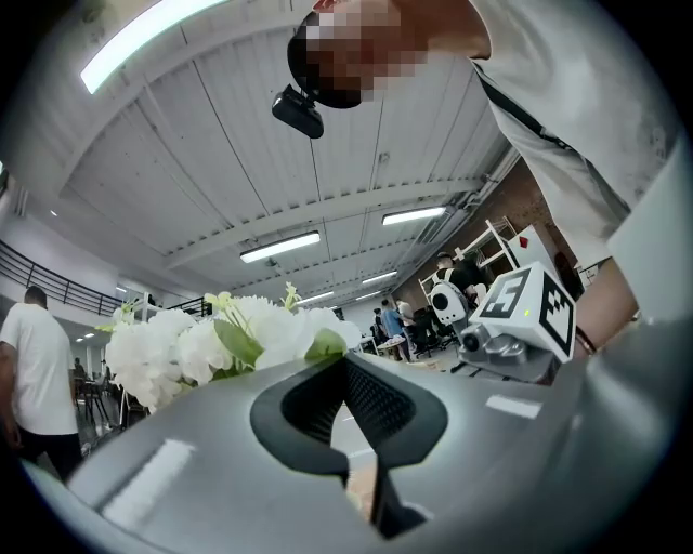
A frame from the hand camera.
measured depth of point column 368, row 259 = 14.9 ft
far object point column 283, row 205 vs point column 394, row 265 = point column 394, row 265
point column 248, row 259 distance from viewpoint = 7.1 ft
nearest pick (point column 305, row 159, point column 203, row 260) = point column 305, row 159
point column 230, row 274 camera distance = 10.0 ft
point column 368, row 259 distance from point column 394, row 265 = 3.8 ft
